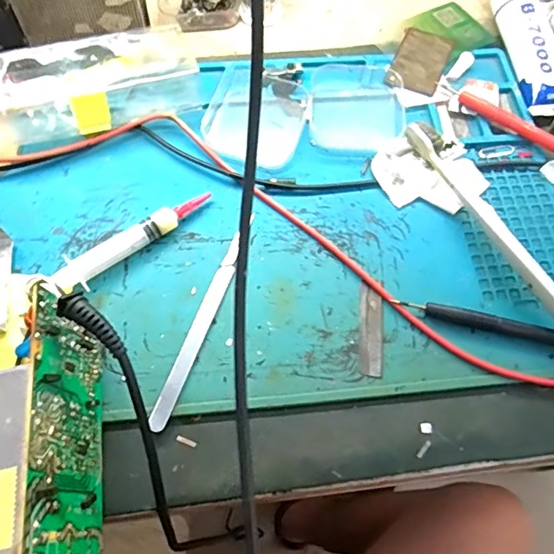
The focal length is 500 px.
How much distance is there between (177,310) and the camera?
0.283 meters

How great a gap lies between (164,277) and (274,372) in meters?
0.085

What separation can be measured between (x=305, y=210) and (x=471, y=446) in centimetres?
16.3

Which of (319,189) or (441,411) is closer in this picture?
(441,411)

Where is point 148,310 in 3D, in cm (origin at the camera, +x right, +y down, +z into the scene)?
(-7.2, 1.9, 28.4)

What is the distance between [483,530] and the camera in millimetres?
467

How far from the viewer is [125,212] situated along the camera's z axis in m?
0.311

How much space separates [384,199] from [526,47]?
0.167 metres

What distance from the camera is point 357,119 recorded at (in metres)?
0.343

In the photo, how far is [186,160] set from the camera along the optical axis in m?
0.329

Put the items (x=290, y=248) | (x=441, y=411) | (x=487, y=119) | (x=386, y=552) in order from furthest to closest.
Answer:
(x=386, y=552) > (x=487, y=119) > (x=290, y=248) > (x=441, y=411)

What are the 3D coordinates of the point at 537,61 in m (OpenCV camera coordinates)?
(0.185, -0.153, 0.351)

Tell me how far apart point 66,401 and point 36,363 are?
2.5 centimetres

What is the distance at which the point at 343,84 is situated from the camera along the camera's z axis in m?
0.353

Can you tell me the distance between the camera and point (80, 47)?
0.323 meters

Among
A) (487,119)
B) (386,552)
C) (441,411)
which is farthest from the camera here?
(386,552)

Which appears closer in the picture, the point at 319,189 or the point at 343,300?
the point at 343,300

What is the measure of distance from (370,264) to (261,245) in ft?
0.218

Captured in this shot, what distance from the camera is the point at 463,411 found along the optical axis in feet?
0.862

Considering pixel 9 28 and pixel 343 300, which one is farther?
pixel 9 28

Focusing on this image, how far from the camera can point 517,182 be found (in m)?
0.324

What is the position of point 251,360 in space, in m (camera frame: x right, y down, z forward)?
(-0.013, 0.045, 0.272)

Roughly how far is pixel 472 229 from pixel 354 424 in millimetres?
142
